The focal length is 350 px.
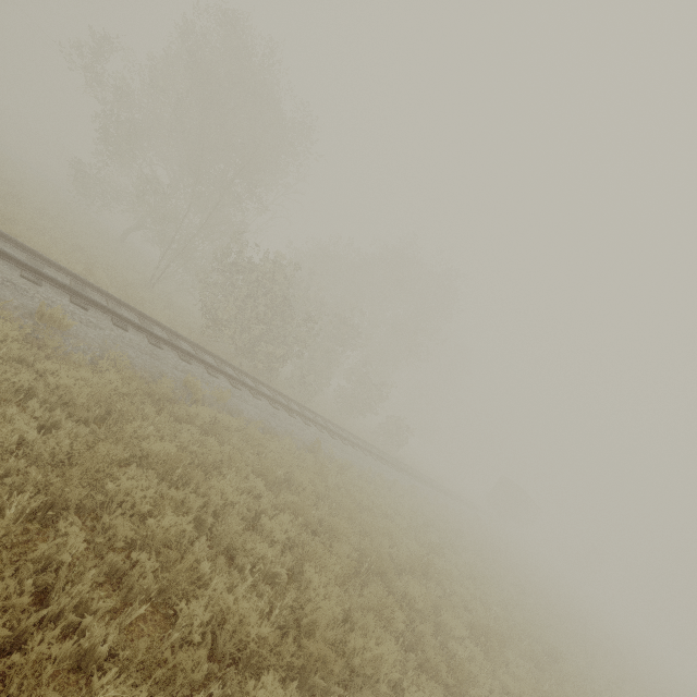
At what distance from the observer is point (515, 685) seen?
24.7ft

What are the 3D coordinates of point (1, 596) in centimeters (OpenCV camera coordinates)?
(-263, 188, 264)

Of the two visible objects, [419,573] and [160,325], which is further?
[160,325]

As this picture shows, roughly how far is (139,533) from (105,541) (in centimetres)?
39

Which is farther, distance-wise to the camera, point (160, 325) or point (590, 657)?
point (590, 657)

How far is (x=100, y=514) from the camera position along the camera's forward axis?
4.55 metres

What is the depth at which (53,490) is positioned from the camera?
154 inches

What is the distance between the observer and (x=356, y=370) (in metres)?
26.6

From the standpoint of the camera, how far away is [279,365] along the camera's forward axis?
708 inches

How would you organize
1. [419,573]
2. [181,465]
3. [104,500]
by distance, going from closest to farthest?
[104,500], [181,465], [419,573]

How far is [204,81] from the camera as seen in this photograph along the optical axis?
19.6m

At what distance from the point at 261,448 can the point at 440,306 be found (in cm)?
3086

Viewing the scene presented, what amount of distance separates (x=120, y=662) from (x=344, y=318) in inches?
824

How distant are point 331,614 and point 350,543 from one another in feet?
12.2

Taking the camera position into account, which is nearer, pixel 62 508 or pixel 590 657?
pixel 62 508

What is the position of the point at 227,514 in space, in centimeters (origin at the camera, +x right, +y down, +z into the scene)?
(-204, 279, 586)

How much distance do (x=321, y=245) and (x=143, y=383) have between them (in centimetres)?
3026

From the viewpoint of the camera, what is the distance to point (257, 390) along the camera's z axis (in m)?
12.9

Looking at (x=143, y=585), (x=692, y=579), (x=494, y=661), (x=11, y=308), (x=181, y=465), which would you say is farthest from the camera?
(x=692, y=579)

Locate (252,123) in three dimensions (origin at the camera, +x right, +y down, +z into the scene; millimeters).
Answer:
(-6758, -15770, 24438)
